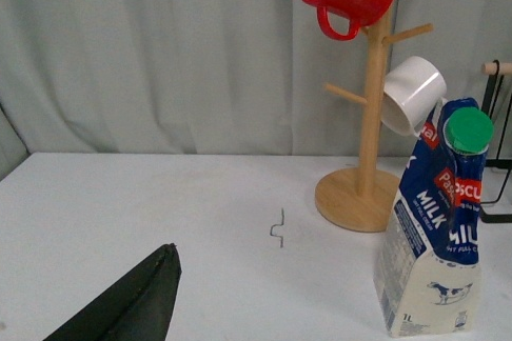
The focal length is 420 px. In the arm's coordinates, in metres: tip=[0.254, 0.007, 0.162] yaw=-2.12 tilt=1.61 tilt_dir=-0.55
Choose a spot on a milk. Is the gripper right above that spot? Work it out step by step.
Milk: at (434, 226)
Spot straight below the gripper: below the picture
Error right in the picture ≈ 0.096 m
Error up in the picture ≈ 0.183 m
Picture right, in the arm's axes = (cos(yaw), sin(yaw)) = (cos(-2.12), sin(-2.12)) = (-0.522, -0.853)
Picture up, in the arm's axes = (-sin(yaw), cos(yaw)) = (0.853, -0.522)
Move = error right × picture right + error up × picture up = 0.096 × (-0.522, -0.853) + 0.183 × (0.853, -0.522) = (0.106, -0.177) m
Goal = tip + move = (0.254, 0.007) + (0.106, -0.177) = (0.360, -0.170) m
Length of the move = √(0.106² + (-0.177)²) = 0.206 m
Lined up (within 0.02 m)? 0.206 ≥ 0.02, so no
